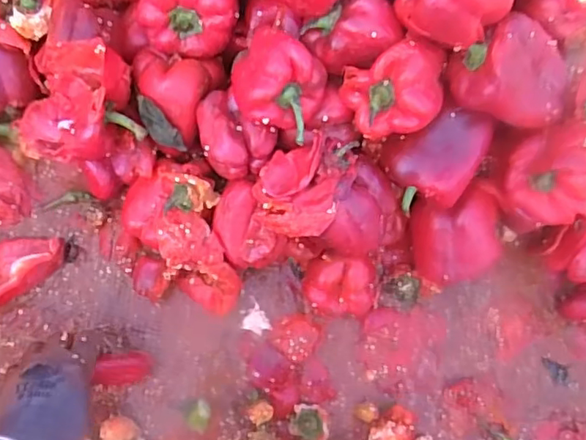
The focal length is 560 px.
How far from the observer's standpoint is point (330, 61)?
503mm

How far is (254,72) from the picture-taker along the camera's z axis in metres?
0.476

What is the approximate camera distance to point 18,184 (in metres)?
0.592

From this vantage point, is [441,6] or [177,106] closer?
[441,6]

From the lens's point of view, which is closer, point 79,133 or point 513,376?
point 79,133

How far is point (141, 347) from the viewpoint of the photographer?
1.897 ft

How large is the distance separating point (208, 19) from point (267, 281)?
0.267m

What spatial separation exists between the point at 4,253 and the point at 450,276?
46.4 cm

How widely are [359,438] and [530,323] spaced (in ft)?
0.775

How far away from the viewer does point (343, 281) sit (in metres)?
0.570

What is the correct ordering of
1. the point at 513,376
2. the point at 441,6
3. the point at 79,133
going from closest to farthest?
the point at 441,6 → the point at 79,133 → the point at 513,376

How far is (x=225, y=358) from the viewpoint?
0.591 metres

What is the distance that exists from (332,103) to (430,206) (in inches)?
5.78

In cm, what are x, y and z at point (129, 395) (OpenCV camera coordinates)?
(-17.2, 18.4, 56.1)

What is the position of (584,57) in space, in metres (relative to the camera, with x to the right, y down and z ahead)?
(0.263, -0.144, 0.544)

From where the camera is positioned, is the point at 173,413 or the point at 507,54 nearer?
the point at 507,54

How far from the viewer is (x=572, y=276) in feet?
2.000

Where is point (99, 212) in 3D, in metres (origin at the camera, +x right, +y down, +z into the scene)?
(-0.205, -0.007, 0.586)

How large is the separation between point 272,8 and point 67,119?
21.7cm

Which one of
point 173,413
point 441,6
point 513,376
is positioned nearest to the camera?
point 441,6

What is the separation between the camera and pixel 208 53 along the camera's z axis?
54.4 centimetres

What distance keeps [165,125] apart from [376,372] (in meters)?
0.338

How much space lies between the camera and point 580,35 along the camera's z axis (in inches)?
21.51
